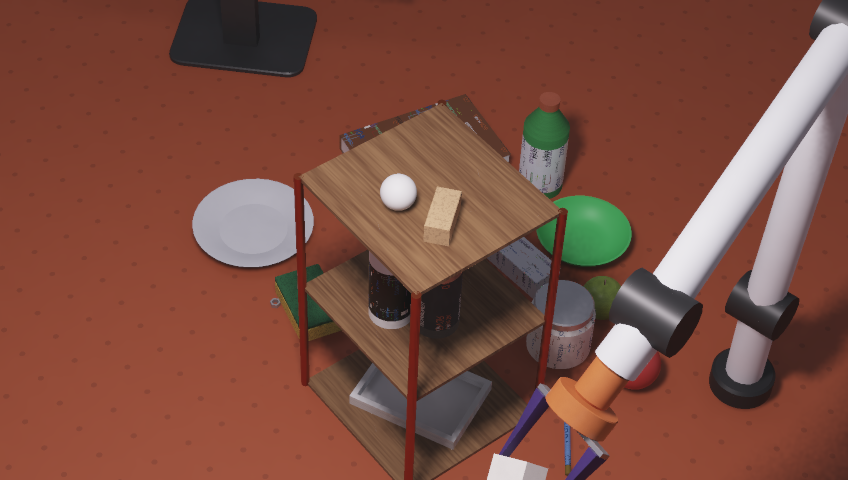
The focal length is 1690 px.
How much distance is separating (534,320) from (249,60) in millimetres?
827

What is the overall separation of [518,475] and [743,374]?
0.599 m

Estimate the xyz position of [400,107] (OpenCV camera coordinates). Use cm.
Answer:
(-3.7, -20.9, 266.5)

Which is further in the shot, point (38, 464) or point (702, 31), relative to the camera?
point (702, 31)

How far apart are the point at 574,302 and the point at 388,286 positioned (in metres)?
0.344

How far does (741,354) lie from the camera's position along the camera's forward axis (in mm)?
2232

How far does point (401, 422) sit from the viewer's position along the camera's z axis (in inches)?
88.01

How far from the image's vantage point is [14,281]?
2399 millimetres

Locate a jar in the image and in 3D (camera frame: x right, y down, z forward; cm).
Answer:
(566,325), at (19.0, 11.4, 225.3)

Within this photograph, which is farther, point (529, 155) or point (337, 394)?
point (529, 155)

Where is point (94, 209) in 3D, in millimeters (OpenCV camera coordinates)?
(-487, -45, 2498)

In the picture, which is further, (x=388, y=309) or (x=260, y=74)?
(x=260, y=74)

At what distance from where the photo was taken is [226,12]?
2.690m

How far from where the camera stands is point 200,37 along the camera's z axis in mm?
2748

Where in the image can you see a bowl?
(589, 232)

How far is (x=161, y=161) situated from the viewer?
2.569 m

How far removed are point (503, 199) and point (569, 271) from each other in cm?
48.5

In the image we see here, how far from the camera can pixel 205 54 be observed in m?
2.720

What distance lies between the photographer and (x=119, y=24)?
109.38 inches
